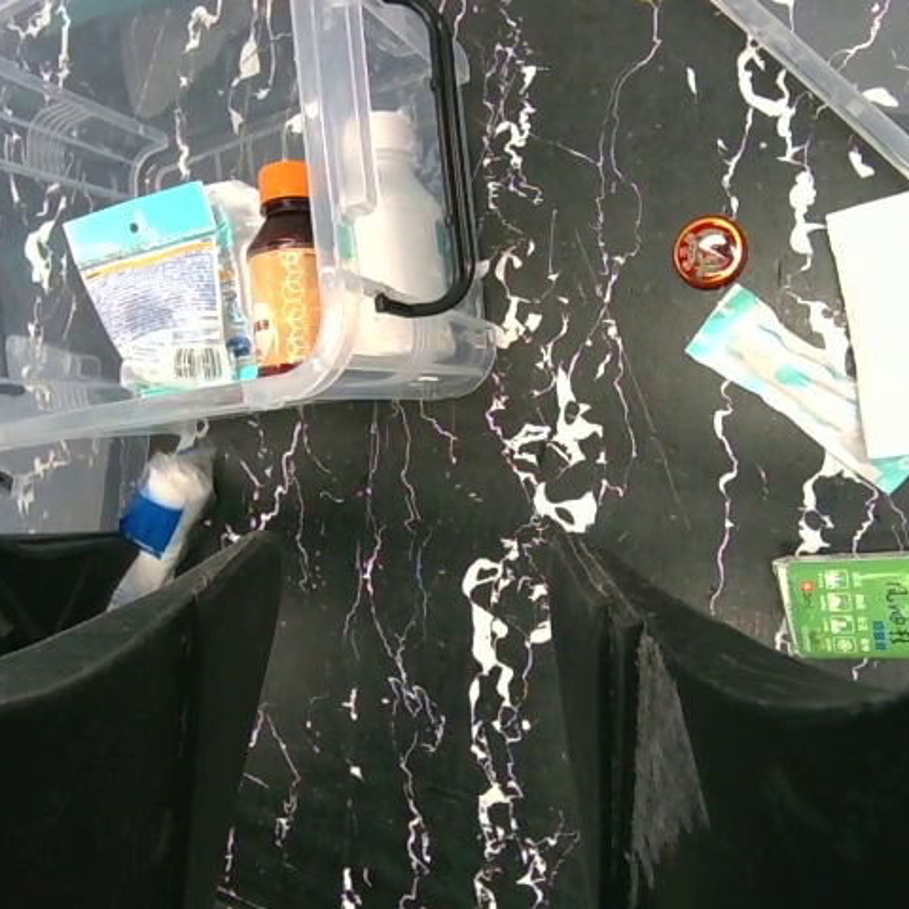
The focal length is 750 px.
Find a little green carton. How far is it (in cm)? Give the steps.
Pixel: (896, 605)
Edge pixels: (878, 555), (883, 657)
Size in pixels = sqrt((883 - 878)^2 + (657 - 555)^2) = 102 px
True size: about 3.4 cm
Depth = focal length * true size / size in pixels = 750 * 3.4 / 102 = 25.0 cm
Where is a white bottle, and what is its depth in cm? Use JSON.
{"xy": [400, 235], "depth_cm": 28.8}
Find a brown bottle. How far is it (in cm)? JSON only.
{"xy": [286, 298], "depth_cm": 31.4}
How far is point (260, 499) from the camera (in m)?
0.385
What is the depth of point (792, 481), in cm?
27.1
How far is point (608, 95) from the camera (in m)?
0.292
